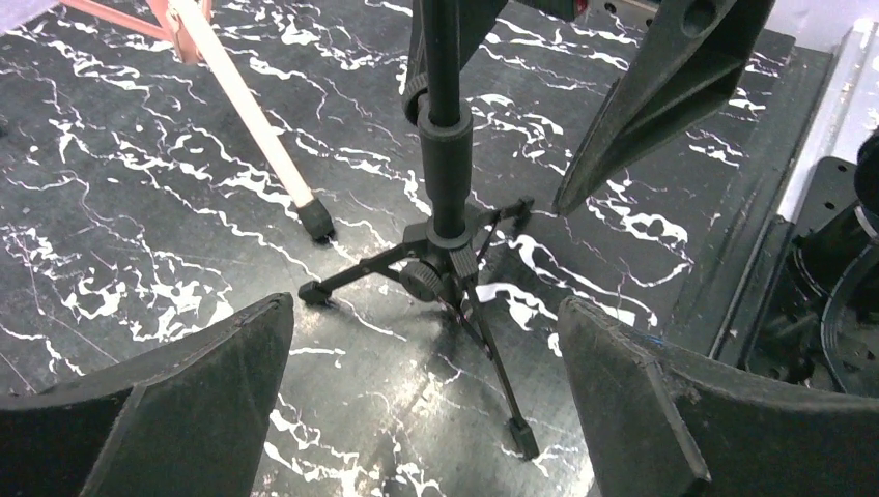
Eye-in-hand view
Query: To get the black rod at pixel [447, 71] onto the black tripod stand at pixel [437, 276], is the required image direction down or up?
Result: down
Query: The black rod at pixel [447, 71] is where the black tripod stand at pixel [437, 276] needs to go. Does it have to move closer to the camera or farther from the camera?
Result: closer
